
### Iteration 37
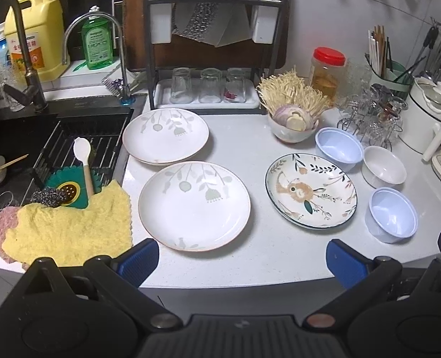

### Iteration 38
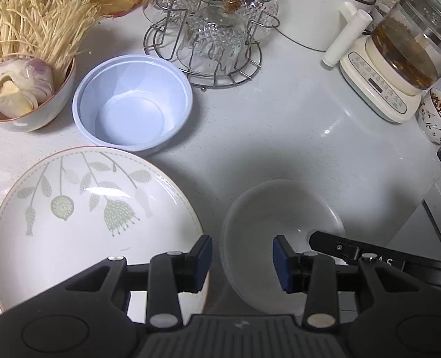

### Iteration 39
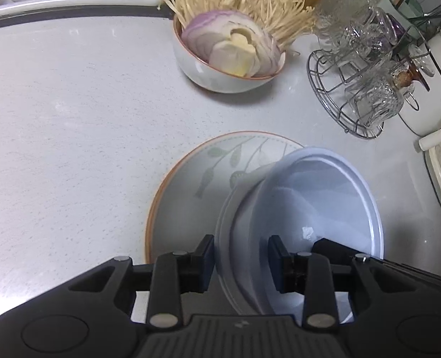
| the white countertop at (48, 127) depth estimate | 0.200 m |
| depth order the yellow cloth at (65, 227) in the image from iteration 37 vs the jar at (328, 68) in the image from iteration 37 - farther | the jar |
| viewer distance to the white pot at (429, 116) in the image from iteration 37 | 0.544 m |
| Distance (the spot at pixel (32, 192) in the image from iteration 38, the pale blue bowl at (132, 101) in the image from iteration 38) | 0.151 m |
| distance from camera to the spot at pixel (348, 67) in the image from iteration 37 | 0.651 m |
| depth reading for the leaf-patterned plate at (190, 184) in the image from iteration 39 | 0.196 m |
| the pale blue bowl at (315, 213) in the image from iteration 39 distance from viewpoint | 0.186 m |
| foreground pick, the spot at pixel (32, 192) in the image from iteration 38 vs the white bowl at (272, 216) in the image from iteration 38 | the spot at pixel (32, 192) in the image from iteration 38 |
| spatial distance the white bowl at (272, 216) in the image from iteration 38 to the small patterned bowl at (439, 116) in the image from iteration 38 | 0.385 m |
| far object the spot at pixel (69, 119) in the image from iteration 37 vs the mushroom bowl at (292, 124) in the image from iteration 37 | the spot at pixel (69, 119) in the image from iteration 37 |
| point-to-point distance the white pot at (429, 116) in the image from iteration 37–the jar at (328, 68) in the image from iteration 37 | 0.317 m |
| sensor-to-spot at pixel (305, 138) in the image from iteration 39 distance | 0.303 m |
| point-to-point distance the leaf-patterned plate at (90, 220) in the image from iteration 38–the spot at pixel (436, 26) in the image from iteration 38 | 0.523 m |
